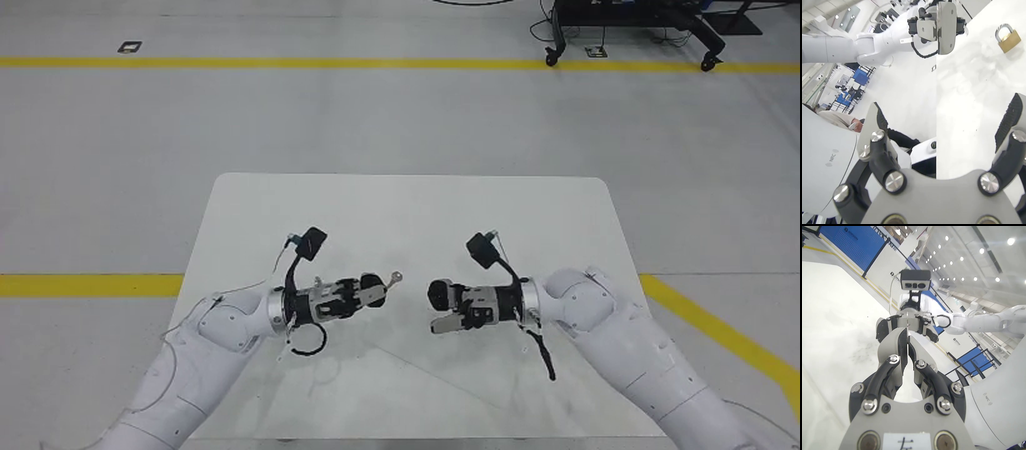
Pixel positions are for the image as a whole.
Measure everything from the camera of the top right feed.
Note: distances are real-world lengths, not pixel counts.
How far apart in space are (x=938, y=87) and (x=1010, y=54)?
24.2 cm

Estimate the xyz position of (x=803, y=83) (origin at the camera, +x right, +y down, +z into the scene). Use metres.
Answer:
(-4.020, -1.038, 5.087)

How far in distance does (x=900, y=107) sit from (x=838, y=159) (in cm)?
248.0

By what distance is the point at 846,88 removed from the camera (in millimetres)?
5441

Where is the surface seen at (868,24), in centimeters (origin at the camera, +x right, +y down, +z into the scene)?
(-183.1, -347.8, 501.6)

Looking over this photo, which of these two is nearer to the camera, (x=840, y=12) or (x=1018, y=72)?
(x=1018, y=72)

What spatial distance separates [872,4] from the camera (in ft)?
15.654

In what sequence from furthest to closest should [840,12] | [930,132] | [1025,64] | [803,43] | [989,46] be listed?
1. [840,12]
2. [930,132]
3. [803,43]
4. [989,46]
5. [1025,64]

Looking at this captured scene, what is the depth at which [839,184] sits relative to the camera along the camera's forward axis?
1.097 ft

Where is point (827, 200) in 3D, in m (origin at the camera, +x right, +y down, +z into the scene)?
(-0.194, 0.199, 0.331)

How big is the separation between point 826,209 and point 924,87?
213.0 centimetres

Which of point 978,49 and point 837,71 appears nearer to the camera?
point 978,49

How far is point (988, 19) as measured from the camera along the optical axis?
1.176 feet

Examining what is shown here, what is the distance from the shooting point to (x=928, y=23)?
0.459 ft

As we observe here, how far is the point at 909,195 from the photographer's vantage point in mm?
58

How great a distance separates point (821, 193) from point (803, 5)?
5.748 metres

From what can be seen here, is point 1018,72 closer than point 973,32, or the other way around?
point 1018,72

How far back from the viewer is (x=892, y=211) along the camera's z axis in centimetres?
5.5

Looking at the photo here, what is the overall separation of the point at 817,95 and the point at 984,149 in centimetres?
631.7

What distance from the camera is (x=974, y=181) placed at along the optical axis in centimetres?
5.7

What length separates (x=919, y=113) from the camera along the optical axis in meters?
2.085

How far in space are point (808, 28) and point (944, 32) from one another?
573.4 centimetres

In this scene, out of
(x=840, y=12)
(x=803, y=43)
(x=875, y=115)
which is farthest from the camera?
(x=840, y=12)
